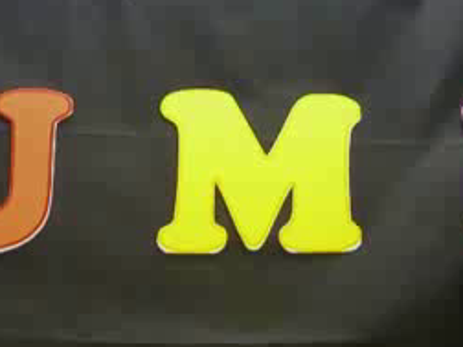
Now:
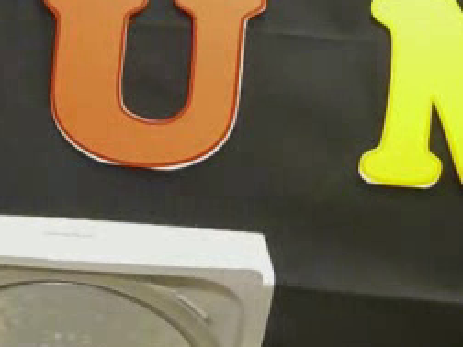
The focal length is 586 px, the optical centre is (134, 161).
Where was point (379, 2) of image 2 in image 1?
[167, 102]
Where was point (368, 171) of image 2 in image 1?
[164, 243]
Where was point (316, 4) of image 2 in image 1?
[115, 106]
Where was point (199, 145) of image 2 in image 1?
[20, 231]
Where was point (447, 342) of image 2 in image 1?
out of view
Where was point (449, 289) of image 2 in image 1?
[246, 333]
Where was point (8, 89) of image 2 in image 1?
out of view
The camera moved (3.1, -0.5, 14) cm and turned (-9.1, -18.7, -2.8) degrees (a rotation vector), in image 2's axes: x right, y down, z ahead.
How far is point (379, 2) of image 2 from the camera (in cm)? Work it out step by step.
Match in image 1: (167, 102)
Lens distortion: too large to triangulate
Estimated depth ≈ 69.5 cm
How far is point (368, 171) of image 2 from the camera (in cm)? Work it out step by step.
Match in image 1: (164, 243)
Lens distortion: too large to triangulate
Estimated depth ≈ 72.5 cm
